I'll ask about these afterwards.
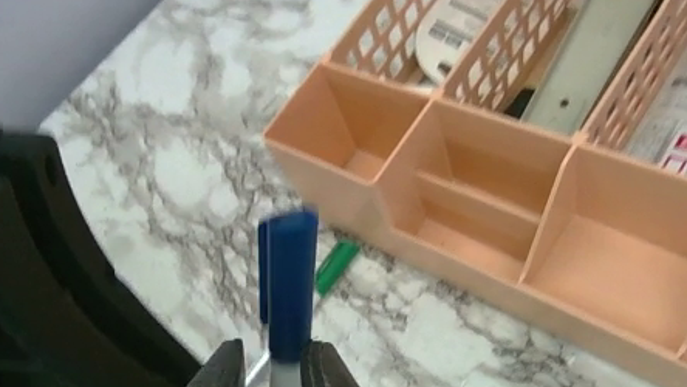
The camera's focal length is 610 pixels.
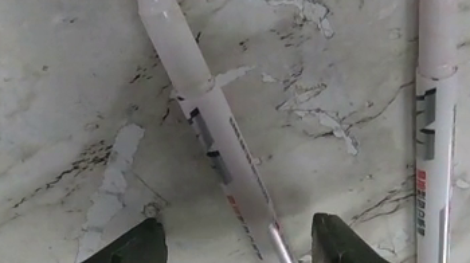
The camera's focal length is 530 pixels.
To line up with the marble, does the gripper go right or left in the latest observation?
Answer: left
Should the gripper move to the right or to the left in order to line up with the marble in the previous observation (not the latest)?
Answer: left
